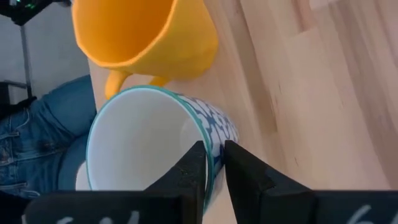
The lateral shift required before the jaws line up with the patterned mug at (155, 146) is 4.4 cm to the left.
Depth-wise, along the approach, the patterned mug at (155, 146) lies in front of the fingers by 4.4 cm.
